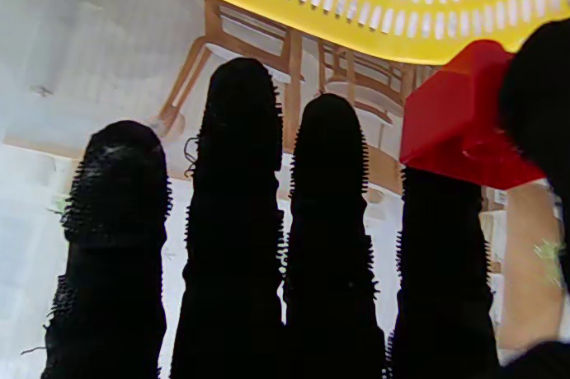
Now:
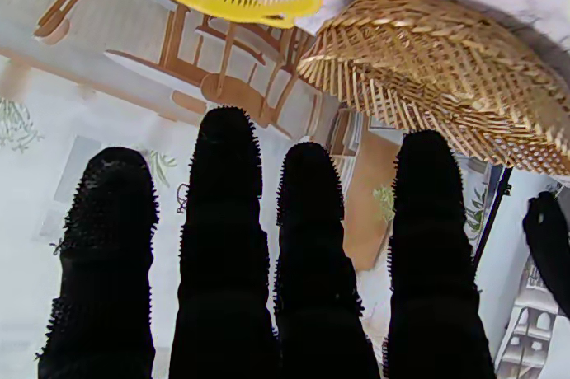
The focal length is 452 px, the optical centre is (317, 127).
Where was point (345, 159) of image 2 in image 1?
[493, 215]
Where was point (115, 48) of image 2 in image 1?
hidden
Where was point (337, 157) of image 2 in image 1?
[483, 215]
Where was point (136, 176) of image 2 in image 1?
on the gripper
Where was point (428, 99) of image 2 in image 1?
out of view
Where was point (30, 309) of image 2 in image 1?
out of view
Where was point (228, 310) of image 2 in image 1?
on the gripper
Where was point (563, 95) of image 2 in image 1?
out of view
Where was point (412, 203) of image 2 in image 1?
on the gripper
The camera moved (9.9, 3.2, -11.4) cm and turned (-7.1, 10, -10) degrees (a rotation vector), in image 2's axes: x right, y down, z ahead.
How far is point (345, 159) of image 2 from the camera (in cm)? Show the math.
Match in image 1: (493, 215)
Lens distortion: small
With the camera's turn undone = (493, 215) rotated by (7.1, -10, 10) degrees = (393, 176)
Parallax in x = 393 − 345 = 48 px
Pixels from centre = 393 − 317 = 76 px
Depth = (focal length × move right − pixels from centre × move ahead) ÷ parallax = (452 × 9.9 − 76 × (-11.4)) ÷ 48 = (4474.8 − (-866.4)) ÷ 48 = 5341.2 ÷ 48 = 111.3 cm
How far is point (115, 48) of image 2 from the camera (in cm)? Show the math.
Match in image 1: hidden, so can't triangulate
Depth by eye ≈ 66.5 cm
